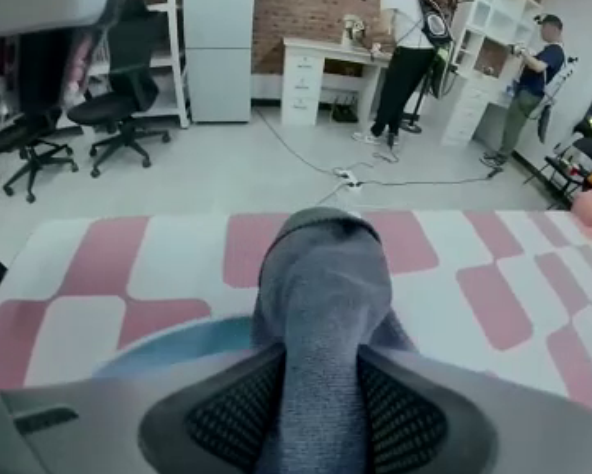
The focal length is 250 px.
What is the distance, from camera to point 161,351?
119 millimetres

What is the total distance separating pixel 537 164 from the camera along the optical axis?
2.16 metres

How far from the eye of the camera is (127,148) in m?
1.78

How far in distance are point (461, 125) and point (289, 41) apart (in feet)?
6.51

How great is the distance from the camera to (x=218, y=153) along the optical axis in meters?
1.81

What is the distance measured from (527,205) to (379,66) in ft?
6.47

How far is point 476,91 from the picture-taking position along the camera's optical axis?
1890 mm

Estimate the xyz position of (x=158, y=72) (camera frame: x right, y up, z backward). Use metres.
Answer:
(-1.413, 1.605, -2.047)

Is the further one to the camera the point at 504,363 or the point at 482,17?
the point at 482,17

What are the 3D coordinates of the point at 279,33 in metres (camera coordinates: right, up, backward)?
(-0.207, 2.002, -2.021)

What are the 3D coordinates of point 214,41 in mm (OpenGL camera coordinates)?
(-672, 1496, -1580)

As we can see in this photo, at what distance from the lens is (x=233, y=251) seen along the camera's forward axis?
0.20 meters

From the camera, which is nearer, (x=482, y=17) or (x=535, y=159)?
(x=482, y=17)

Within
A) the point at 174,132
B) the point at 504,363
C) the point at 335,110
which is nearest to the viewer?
the point at 504,363

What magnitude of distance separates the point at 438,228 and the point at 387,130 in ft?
8.26

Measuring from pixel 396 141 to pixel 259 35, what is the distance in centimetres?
173.1

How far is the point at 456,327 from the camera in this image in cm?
16.6

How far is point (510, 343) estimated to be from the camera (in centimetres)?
15.4

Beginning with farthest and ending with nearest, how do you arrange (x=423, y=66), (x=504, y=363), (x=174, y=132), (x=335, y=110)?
(x=335, y=110), (x=174, y=132), (x=423, y=66), (x=504, y=363)

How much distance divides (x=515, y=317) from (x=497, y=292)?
0.03 m

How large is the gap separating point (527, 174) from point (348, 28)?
105.92 inches

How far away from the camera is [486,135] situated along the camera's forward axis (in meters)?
2.56

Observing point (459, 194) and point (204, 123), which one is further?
point (204, 123)
